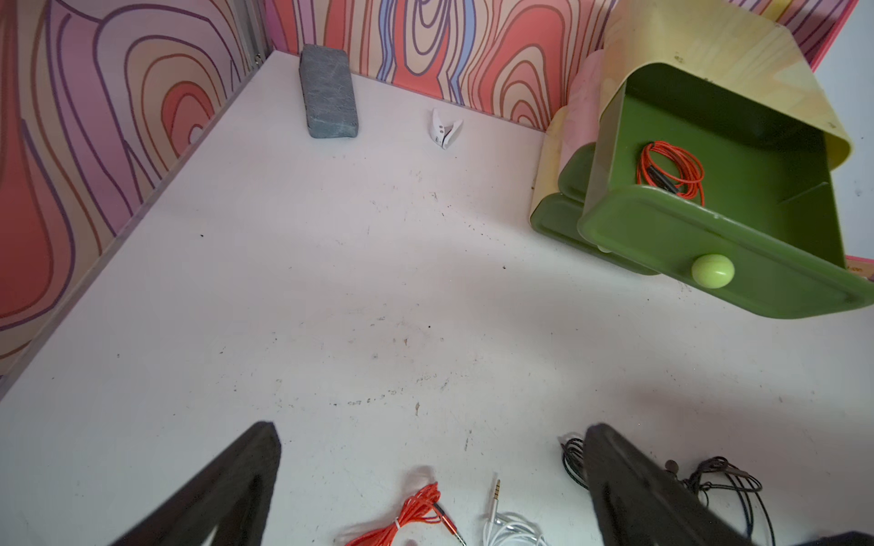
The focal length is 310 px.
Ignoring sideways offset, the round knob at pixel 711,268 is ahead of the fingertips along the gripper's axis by 13.3 cm.
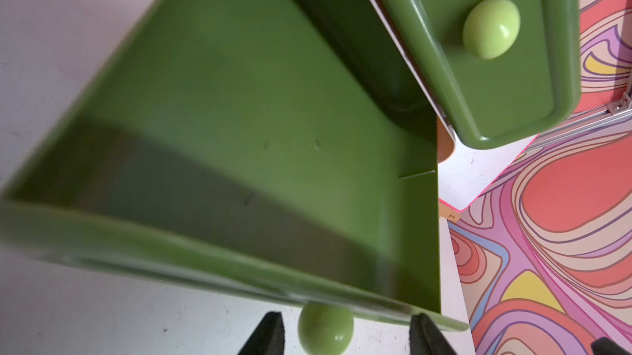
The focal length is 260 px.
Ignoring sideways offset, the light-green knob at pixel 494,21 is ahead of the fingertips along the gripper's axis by 6.9 cm.
